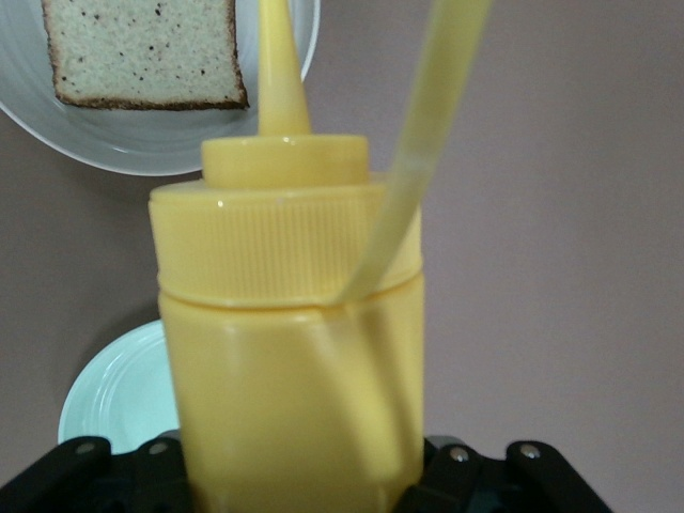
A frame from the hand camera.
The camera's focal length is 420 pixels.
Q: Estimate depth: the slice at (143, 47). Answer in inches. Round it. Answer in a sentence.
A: In this image, the depth of the slice at (143, 47) is roughly 10 inches.
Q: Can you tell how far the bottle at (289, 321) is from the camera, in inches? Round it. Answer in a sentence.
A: In camera coordinates, the bottle at (289, 321) has a depth of 3 inches.
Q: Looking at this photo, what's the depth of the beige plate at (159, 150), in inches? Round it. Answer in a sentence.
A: Along the camera's viewing axis, the beige plate at (159, 150) is 10 inches out.
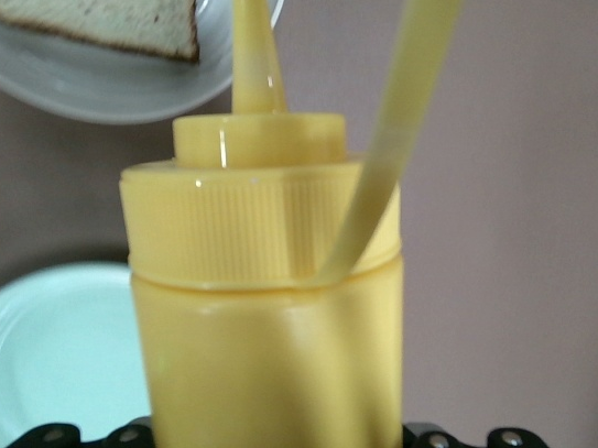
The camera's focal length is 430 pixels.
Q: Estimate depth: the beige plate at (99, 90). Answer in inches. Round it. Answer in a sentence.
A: In this image, the depth of the beige plate at (99, 90) is roughly 10 inches.
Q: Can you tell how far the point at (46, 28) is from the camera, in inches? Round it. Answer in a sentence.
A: In camera coordinates, the point at (46, 28) has a depth of 10 inches.
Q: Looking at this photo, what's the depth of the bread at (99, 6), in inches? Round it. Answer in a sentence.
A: Along the camera's viewing axis, the bread at (99, 6) is 10 inches out.
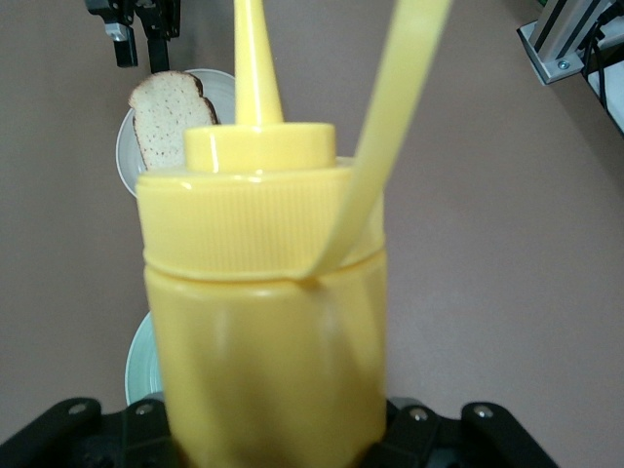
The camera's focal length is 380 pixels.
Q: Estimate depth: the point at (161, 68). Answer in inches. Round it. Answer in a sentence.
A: In this image, the depth of the point at (161, 68) is roughly 19 inches.
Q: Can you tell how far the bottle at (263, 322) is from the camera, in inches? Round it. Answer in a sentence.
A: In camera coordinates, the bottle at (263, 322) has a depth of 3 inches.
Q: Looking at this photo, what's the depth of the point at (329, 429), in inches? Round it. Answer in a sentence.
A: Along the camera's viewing axis, the point at (329, 429) is 3 inches out.
